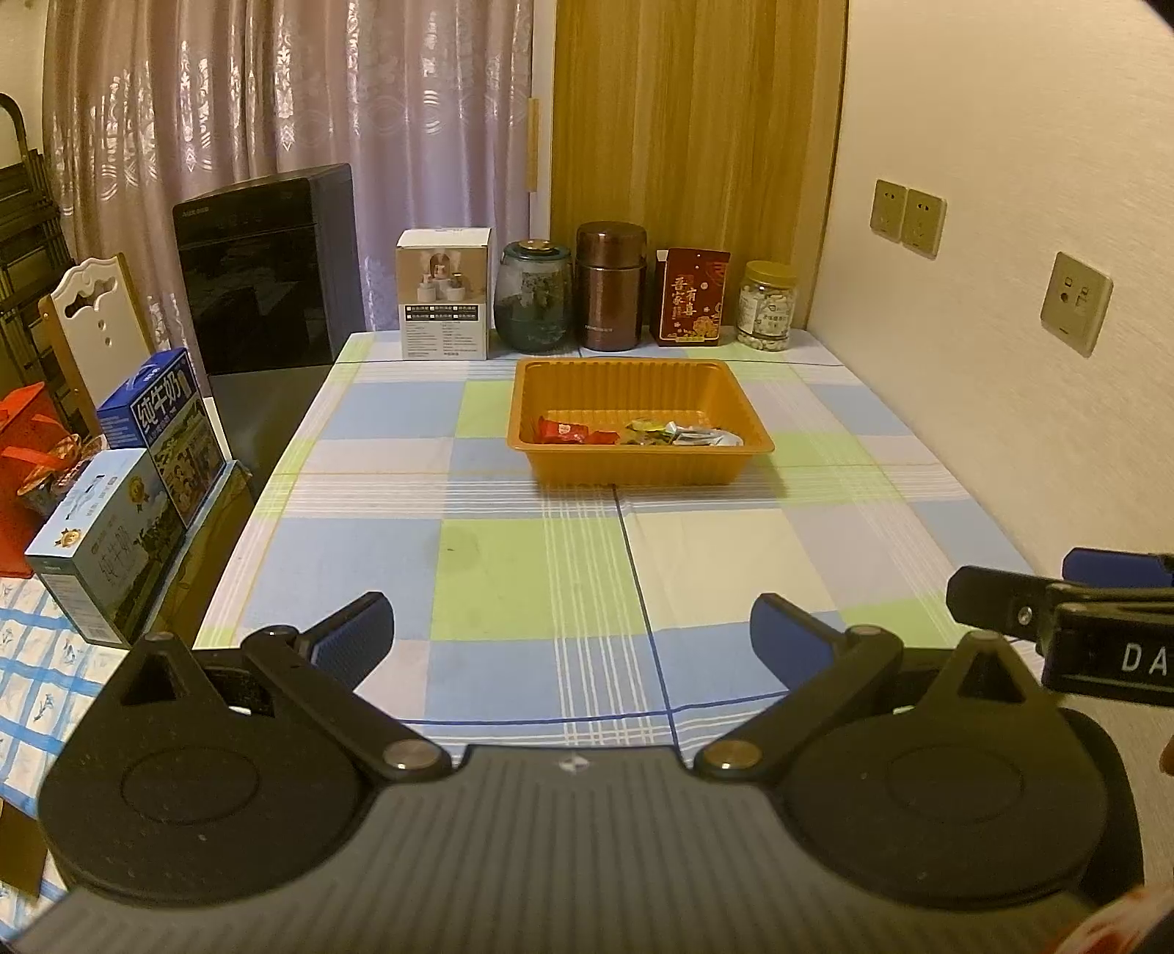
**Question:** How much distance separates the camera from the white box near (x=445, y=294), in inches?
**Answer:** 29.7

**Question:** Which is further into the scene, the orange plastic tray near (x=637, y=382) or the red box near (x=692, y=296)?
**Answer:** red box

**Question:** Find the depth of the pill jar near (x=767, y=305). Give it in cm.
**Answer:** 85.4

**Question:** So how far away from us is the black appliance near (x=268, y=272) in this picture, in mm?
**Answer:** 869

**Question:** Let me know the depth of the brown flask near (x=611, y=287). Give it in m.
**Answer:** 0.812

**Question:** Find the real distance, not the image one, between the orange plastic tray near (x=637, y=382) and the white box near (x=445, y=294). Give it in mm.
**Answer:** 307

